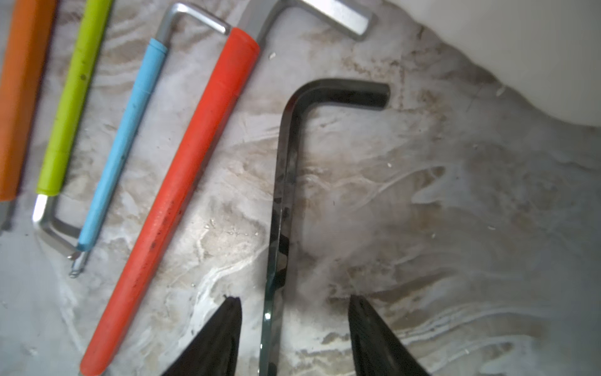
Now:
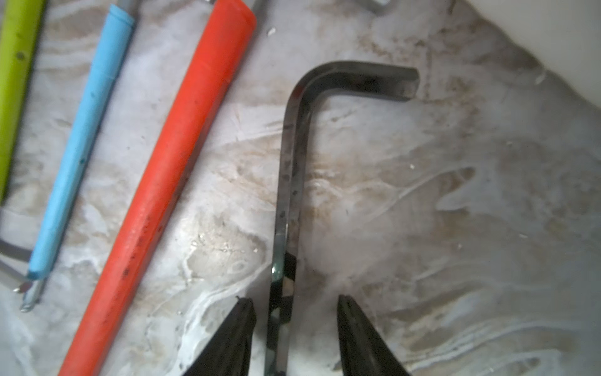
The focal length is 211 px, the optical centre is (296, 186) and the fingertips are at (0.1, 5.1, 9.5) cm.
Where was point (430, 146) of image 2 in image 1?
[404, 148]
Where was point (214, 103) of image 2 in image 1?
[226, 112]
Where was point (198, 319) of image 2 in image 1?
[208, 291]
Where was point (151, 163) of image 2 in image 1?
[175, 158]
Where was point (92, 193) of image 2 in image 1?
[128, 183]
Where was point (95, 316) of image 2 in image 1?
[126, 285]
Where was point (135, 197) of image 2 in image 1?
[161, 186]
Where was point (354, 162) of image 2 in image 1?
[339, 160]
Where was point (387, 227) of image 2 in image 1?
[369, 217]
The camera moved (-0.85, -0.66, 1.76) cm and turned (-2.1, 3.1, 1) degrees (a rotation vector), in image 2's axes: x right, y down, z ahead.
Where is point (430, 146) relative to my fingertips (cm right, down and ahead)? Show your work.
Same point in image 1: (404, 148)
Lens distortion: small
With the camera's turn undone = (404, 148) rotated by (2.1, -3.1, -1) degrees = (390, 139)
Parallax in x = 390 - 430 = -40 px
Pixels from centre = 390 - 296 = 94 px
Depth = (focal length × move right - pixels from centre × move ahead) / parallax = (211 × (-0.85) - 94 × 1.76) / (-40) = (-179.35 - 165.44) / (-40) = -344.79 / (-40) = 8.6 cm
Right of the camera = (x - centre x) × depth / focal length = (430 - 296) × 8.6 / 211 = 5.5 cm
Down from the camera = (y - centre y) × depth / focal length = (146 - 186) × 8.6 / 211 = -1.6 cm
From the fingertips = (right, down, depth) - fingertips = (5.5, -1.6, 8.6) - (0.1, 5.1, 9.5) = (5.4, -6.7, -0.9) cm
If I closed now, would that point be between the fingertips? no
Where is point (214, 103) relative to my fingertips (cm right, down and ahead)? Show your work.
Same point in image 1: (226, 112)
Lens distortion: small
With the camera's turn undone = (226, 112) rotated by (2.1, -3.1, -1) degrees = (211, 103)
Parallax in x = 211 - 214 = -3 px, too small to triangulate
Depth by eye ≈ 7.8 cm
Right of the camera ≈ -3.0 cm
Down from the camera ≈ -2.9 cm
From the fingertips = (right, down, depth) - fingertips = (-3.0, -2.9, 7.8) - (0.1, 5.1, 9.5) = (-3.1, -8.0, -1.7) cm
If I closed now, would that point be between the fingertips? no
